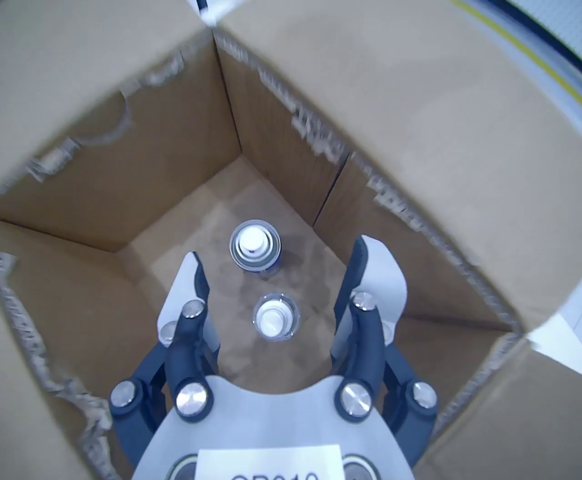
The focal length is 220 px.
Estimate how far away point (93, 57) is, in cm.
14.8
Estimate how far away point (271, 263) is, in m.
0.179
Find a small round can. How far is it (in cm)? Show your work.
Pixel: (255, 242)
Edge pixels: (229, 244), (280, 251)
Apparent size = √((280 − 229)² + (251 − 244)²) = 51 px
Real size ≈ 4.2 cm
Distance from the camera = focal length × real size / apparent size = 220 × 4.2 / 51 = 18.1 cm
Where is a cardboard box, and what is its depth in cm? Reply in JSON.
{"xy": [384, 120], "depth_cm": 13.1}
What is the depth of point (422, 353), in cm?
15.5
